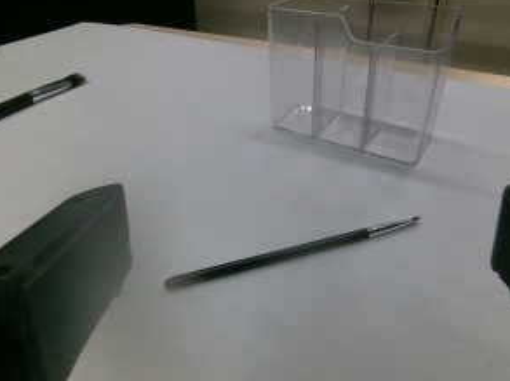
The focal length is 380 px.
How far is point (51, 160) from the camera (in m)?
0.298
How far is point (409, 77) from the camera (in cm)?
24.5
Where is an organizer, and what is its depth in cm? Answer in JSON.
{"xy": [359, 51], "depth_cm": 25.3}
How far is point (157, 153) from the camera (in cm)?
30.3
